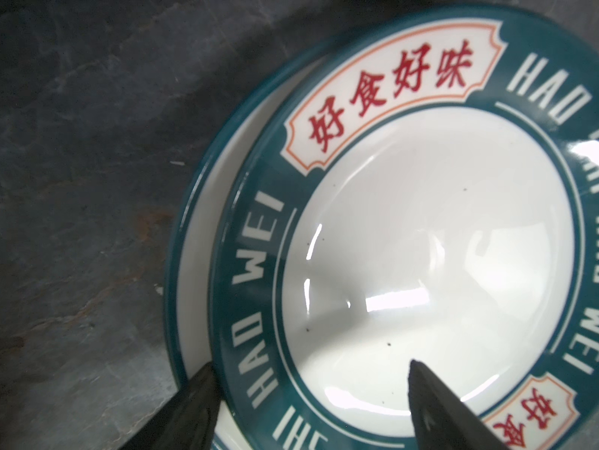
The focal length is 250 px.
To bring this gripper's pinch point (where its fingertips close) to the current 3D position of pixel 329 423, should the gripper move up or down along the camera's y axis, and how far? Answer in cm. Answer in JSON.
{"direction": "down", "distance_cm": 3.4}

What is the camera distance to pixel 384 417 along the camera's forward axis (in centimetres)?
12.0

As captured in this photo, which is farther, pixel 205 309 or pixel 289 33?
pixel 289 33

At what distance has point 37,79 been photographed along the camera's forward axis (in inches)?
3.88

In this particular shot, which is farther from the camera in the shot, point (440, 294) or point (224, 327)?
point (440, 294)

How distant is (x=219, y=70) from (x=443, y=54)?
3.38 inches

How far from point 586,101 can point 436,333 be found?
109mm

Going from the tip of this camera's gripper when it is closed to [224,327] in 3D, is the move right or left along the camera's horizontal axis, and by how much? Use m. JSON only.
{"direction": "left", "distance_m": 0.031}

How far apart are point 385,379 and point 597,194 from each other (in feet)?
0.412

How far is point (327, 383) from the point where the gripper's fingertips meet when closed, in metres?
0.029

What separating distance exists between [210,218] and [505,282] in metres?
0.141

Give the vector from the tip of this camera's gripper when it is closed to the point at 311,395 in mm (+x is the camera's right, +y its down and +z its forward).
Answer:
(1, 20, 20)

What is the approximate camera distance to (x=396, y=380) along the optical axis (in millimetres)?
121

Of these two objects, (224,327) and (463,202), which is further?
(463,202)

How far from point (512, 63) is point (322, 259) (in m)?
0.099

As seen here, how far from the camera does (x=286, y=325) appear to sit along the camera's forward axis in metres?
0.107

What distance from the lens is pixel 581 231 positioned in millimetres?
111

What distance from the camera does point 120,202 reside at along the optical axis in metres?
0.109

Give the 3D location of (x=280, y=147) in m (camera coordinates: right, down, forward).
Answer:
(-0.006, -0.024, 0.084)

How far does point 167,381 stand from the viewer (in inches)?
4.82

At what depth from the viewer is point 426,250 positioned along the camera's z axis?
11.3 centimetres

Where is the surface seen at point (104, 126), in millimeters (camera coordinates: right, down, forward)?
(-76, -36, 104)

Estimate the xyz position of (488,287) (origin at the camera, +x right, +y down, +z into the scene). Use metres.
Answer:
(0.095, 0.029, 0.119)

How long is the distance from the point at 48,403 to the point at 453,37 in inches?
8.28

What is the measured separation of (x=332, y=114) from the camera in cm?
8.7
